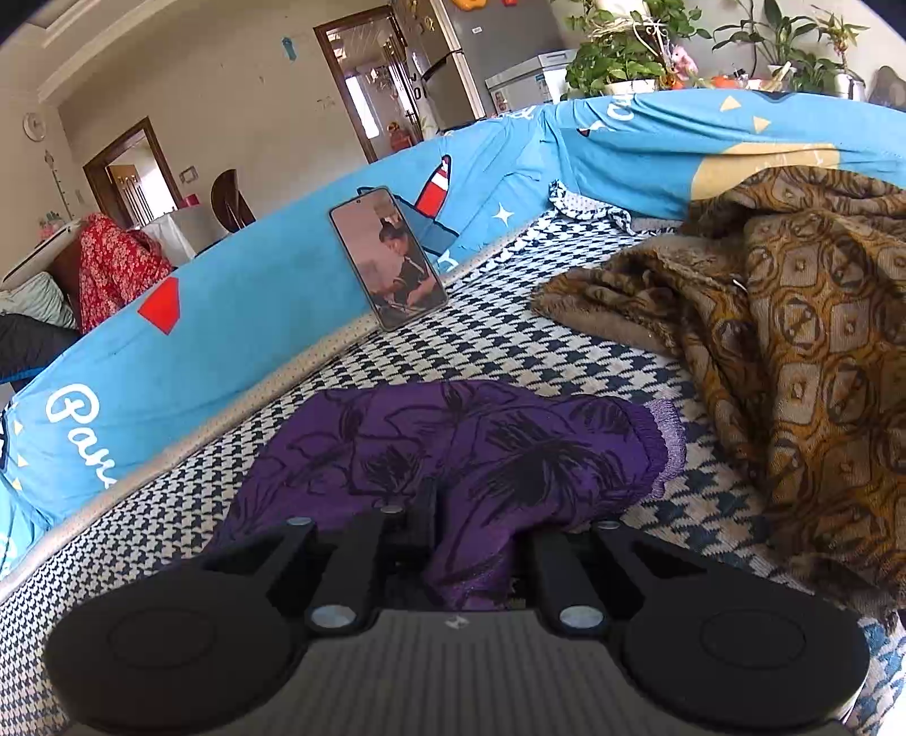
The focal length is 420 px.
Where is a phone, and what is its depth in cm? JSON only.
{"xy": [401, 285], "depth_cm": 43.8}
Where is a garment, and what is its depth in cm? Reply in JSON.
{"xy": [120, 264], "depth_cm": 98.9}
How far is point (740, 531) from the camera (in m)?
0.16
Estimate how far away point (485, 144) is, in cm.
48.2
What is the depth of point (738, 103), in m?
0.27
